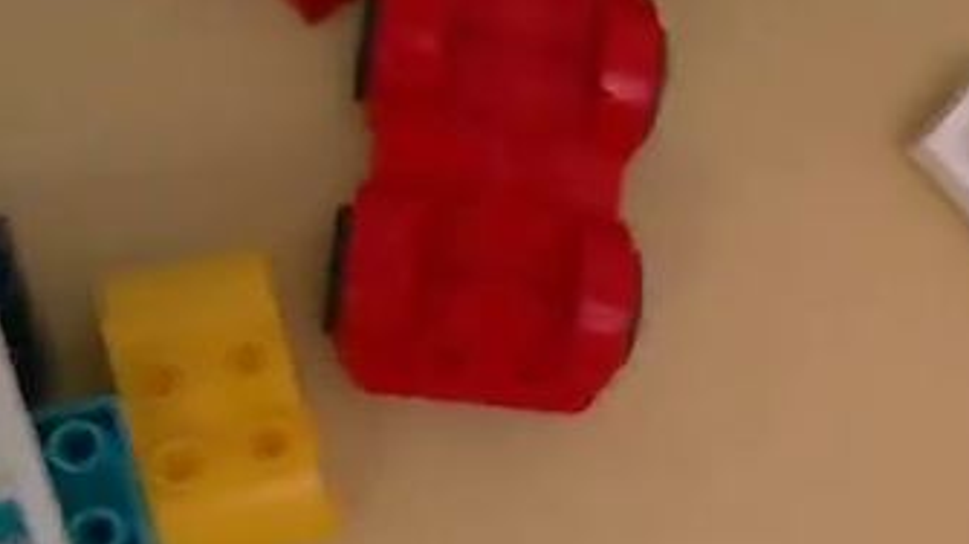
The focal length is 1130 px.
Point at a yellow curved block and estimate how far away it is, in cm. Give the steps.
Position in the image: (221, 429)
Edges: (131, 434), (296, 388)
Size in the image = √((296 - 131)² + (434 - 388)²) = 171 px
True size ≈ 3.1 cm
Distance from the camera = focal length × true size / size in the image = 1130 × 3.1 / 171 = 20.5 cm
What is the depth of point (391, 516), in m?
0.242
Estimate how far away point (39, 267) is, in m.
0.227
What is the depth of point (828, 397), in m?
0.267
